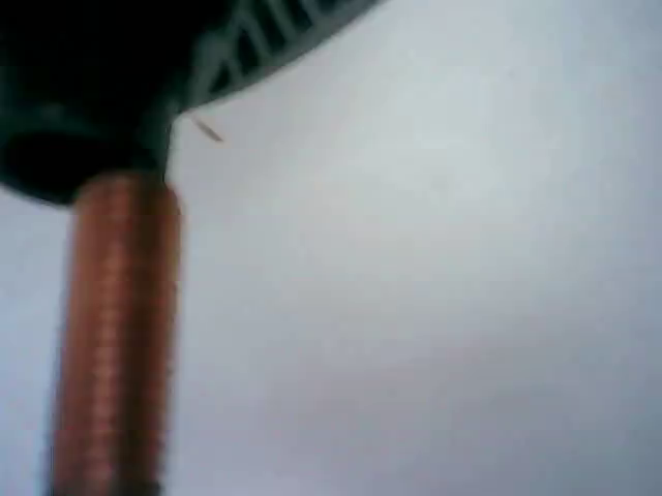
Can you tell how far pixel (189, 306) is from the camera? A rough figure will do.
20 centimeters

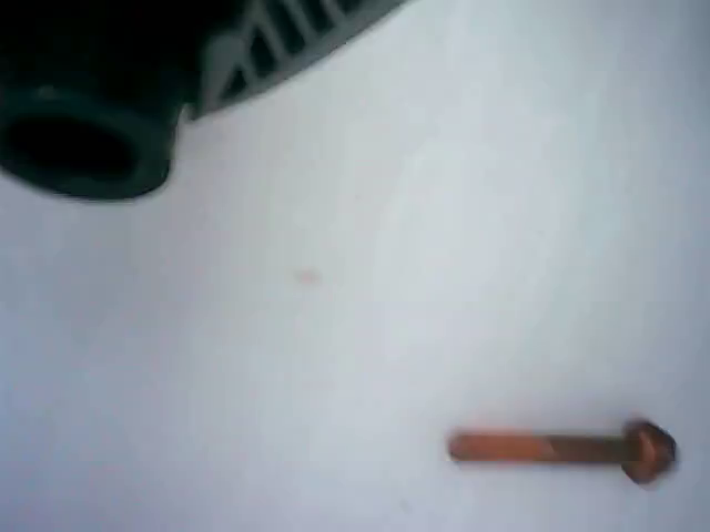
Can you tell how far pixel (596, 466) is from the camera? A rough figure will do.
22 centimeters

